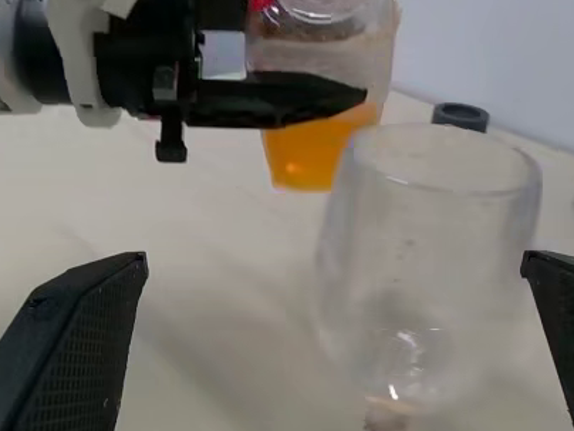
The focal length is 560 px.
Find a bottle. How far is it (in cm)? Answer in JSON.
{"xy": [321, 10], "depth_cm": 20.6}
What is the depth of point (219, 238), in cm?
43.7
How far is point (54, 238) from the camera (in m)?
0.43
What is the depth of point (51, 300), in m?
0.08
